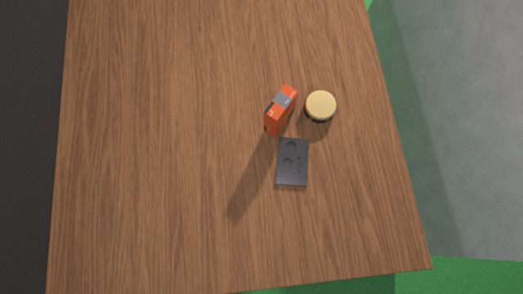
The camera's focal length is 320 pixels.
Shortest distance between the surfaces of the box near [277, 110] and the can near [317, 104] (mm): 26
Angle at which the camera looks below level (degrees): 73
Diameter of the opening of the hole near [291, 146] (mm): 26
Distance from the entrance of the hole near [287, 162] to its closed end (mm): 5
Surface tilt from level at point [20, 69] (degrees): 90
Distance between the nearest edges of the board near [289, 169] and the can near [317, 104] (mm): 49
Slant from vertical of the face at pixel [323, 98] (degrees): 90
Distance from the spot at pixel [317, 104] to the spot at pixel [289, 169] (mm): 182
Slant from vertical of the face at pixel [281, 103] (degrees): 90
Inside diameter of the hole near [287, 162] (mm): 25
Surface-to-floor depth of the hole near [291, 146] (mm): 5
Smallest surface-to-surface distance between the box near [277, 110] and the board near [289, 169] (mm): 7
